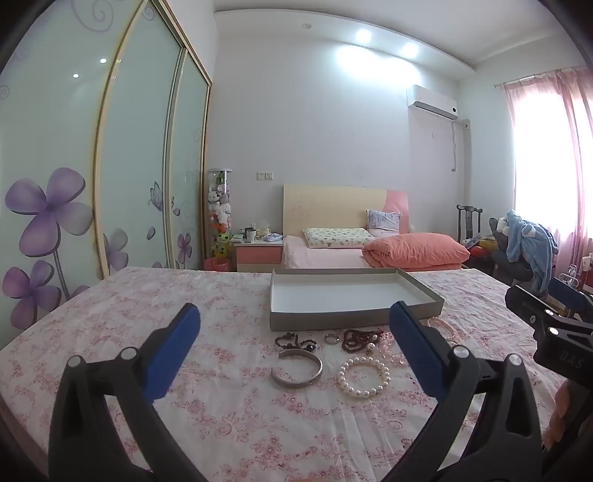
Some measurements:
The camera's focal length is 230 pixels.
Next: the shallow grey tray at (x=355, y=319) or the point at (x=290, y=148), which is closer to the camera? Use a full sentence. For the shallow grey tray at (x=355, y=319) versus the point at (x=290, y=148), closer to the camera is the shallow grey tray at (x=355, y=319).
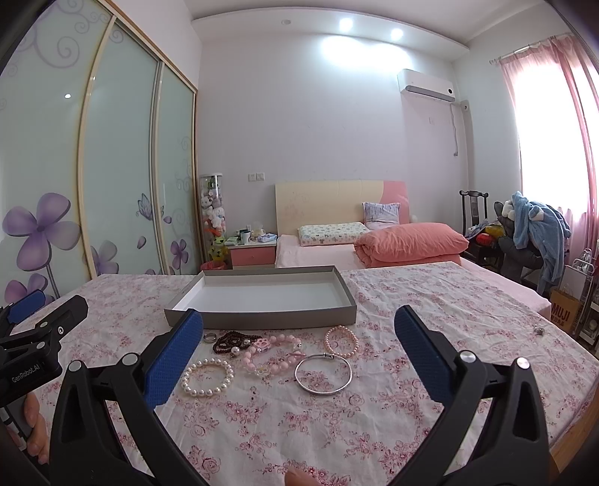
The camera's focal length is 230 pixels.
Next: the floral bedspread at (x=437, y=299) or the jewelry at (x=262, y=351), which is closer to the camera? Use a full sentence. For the floral bedspread at (x=437, y=299) versus the jewelry at (x=262, y=351), closer to the camera is the jewelry.
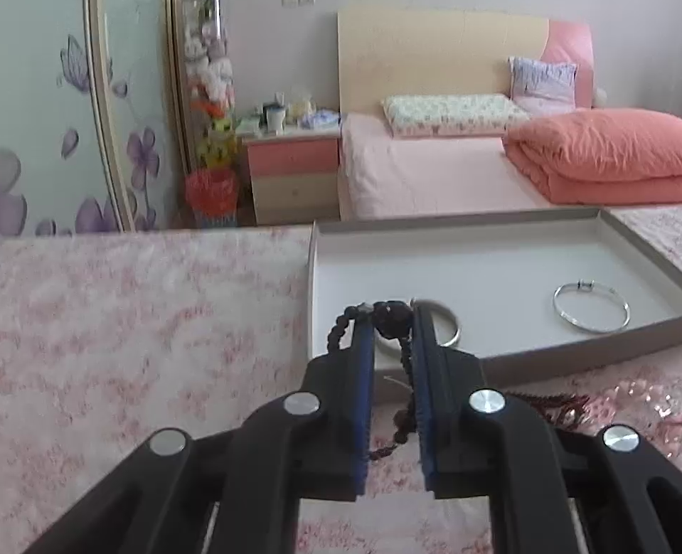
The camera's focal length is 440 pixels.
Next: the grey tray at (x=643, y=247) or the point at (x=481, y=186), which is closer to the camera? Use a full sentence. For the grey tray at (x=643, y=247) versus the point at (x=481, y=186), closer to the camera is the grey tray at (x=643, y=247).
